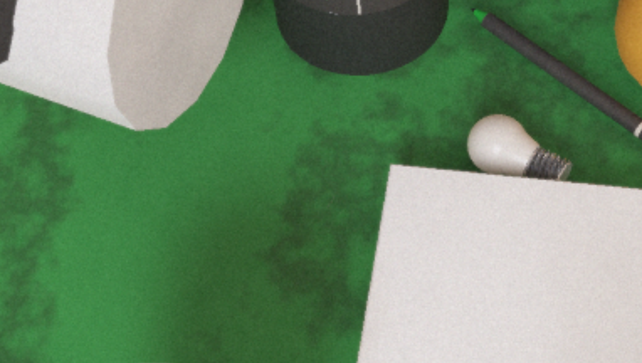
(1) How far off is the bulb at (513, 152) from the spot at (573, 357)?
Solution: 0.086m
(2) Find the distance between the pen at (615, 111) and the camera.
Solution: 0.469m
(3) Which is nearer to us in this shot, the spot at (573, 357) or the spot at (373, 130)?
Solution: the spot at (573, 357)
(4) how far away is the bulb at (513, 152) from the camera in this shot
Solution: 0.449m
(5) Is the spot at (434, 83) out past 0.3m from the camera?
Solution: yes
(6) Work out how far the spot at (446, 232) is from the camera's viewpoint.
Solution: 0.429m
